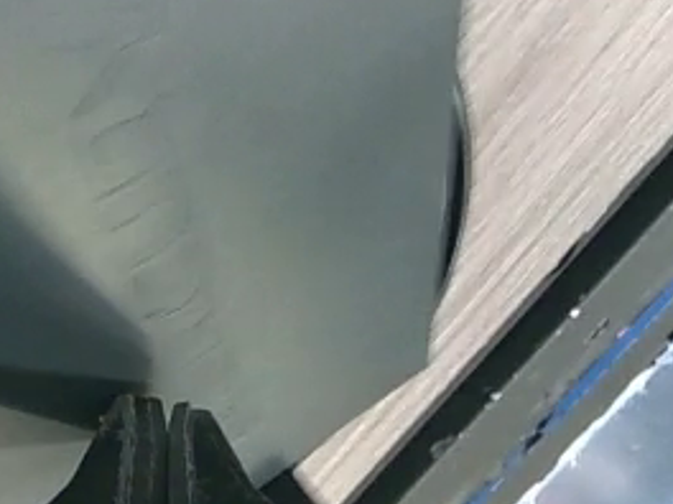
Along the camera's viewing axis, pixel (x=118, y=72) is 3.7 in out.
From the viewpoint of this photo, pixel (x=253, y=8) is 3.8 in away.
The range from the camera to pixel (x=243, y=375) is 6.3 in.
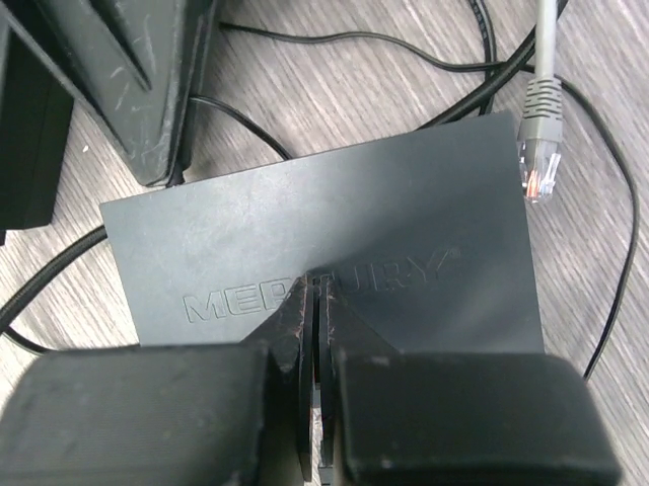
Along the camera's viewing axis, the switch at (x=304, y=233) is 5.3 in out.
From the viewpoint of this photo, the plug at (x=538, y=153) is 5.5 in away.
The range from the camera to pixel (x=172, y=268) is 5.7 in.
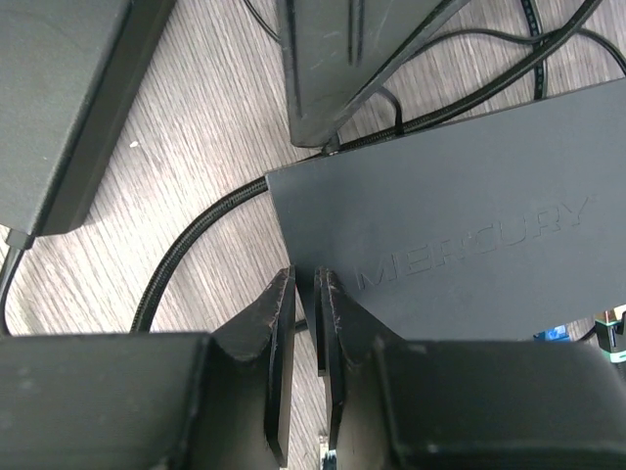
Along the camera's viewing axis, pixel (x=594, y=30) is 6.6 in out.
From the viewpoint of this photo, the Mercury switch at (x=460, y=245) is 5.6 in away.
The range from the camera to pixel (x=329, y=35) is 4.4 in.
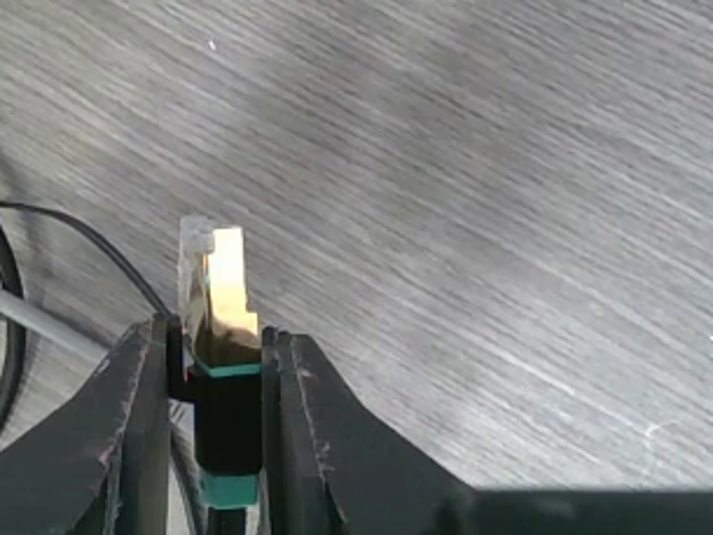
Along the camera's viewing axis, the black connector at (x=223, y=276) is 5.3 in out.
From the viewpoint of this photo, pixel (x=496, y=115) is 9.6 in away.
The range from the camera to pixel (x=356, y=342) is 10.4 in.
